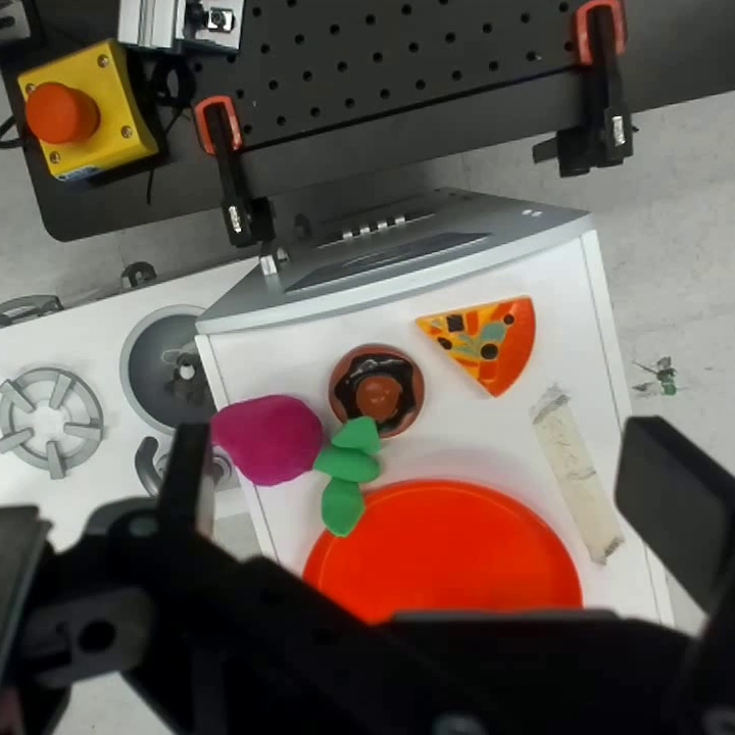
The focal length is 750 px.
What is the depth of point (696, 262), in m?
1.183
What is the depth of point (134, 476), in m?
0.936
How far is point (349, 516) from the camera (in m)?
0.471
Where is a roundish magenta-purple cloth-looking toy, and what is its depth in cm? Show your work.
Position in the image: (268, 432)
Opposite edges: (226, 451), (321, 426)
Apparent size = √((321 − 226)² + (451 − 426)²) = 98 px
Actual size ≈ 6.1 cm
Distance = focal length × actual size / apparent size = 750 × 6.1 / 98 = 46.7 cm
